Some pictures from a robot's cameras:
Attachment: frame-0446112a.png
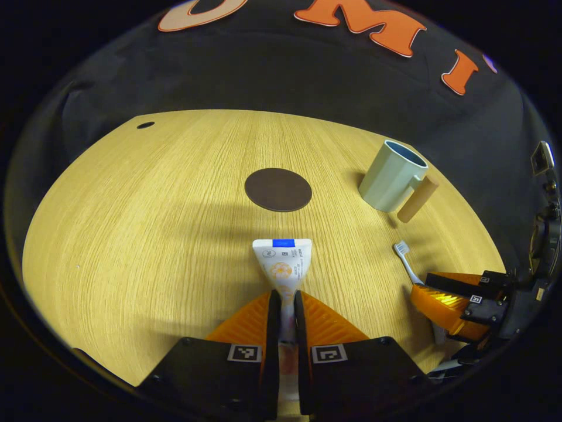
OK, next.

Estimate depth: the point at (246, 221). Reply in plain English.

19.7 centimetres or so.

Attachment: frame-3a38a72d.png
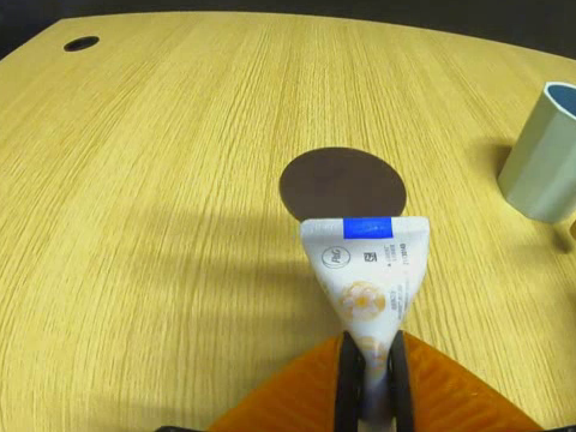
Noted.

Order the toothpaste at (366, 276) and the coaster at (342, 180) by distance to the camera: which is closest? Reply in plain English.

the toothpaste

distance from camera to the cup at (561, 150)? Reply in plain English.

About 20.2 centimetres from the camera.

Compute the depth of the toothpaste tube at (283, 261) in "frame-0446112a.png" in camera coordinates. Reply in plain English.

About 12.0 centimetres.

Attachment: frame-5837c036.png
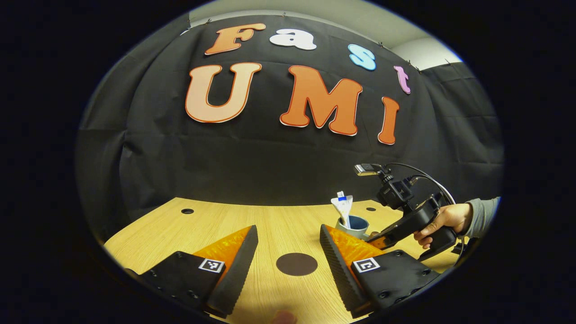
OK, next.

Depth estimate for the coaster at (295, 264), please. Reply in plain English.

28.2 centimetres.

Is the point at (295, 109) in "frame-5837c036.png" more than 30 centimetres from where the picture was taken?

yes

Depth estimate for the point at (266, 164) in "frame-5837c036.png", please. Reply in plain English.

The depth is 59.3 centimetres.

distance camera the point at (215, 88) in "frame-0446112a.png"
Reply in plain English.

40.2 centimetres, roughly.

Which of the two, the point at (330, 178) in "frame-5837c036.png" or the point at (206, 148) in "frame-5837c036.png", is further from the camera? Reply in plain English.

The point at (330, 178) in "frame-5837c036.png" sits farther back.

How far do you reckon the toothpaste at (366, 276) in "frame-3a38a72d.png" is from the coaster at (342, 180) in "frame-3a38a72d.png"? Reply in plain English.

Close to 15.8 centimetres.

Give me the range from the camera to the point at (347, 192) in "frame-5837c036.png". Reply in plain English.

Estimated at 72.4 centimetres.

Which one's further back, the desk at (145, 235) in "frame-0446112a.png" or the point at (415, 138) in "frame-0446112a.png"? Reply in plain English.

The point at (415, 138) in "frame-0446112a.png" is the farther one.

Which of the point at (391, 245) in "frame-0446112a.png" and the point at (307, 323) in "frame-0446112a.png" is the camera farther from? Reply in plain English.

It would be the point at (391, 245) in "frame-0446112a.png".

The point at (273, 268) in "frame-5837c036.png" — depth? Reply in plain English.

26.1 centimetres or so.

